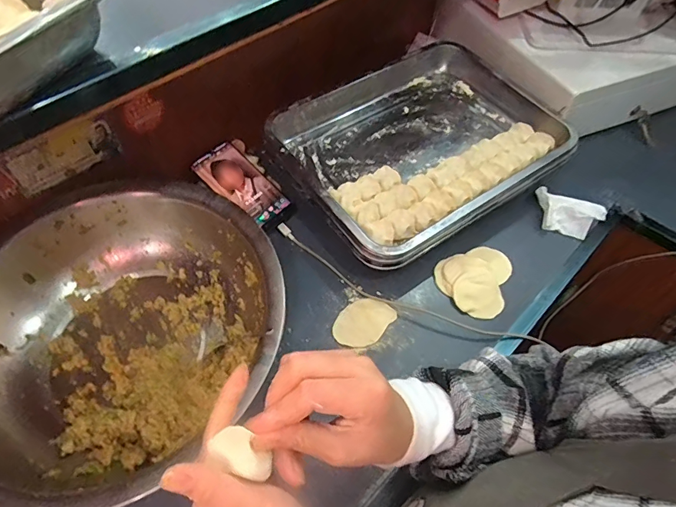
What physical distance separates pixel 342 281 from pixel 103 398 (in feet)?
1.001

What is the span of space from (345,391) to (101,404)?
0.334 metres

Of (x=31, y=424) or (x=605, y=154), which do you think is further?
(x=605, y=154)

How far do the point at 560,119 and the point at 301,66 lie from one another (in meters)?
0.417

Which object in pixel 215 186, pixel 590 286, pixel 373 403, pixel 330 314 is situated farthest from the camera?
pixel 590 286

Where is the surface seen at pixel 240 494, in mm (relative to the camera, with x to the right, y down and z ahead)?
(-55, 134, 230)

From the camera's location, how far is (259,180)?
1.970 feet

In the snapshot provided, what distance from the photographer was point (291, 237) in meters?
0.578

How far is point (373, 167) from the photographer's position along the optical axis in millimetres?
615

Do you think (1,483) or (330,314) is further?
(330,314)

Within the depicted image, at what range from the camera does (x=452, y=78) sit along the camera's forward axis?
72.7cm

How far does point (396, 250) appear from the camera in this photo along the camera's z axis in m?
0.493

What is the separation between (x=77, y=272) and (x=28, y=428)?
184 mm

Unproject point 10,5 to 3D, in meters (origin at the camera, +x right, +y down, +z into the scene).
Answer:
(-0.228, -0.173, 0.280)

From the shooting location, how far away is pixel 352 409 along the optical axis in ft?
0.816

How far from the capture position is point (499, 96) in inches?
27.22

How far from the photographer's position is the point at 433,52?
0.719 meters

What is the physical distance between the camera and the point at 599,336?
767mm

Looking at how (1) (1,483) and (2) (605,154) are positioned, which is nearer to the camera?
(1) (1,483)

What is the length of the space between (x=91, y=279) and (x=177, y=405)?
0.224 m

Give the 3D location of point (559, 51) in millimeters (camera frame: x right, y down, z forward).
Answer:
(340, -311, 667)

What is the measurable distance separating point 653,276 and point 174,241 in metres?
0.692

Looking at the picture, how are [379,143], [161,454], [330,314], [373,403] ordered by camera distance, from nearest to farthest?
[373,403] < [161,454] < [330,314] < [379,143]
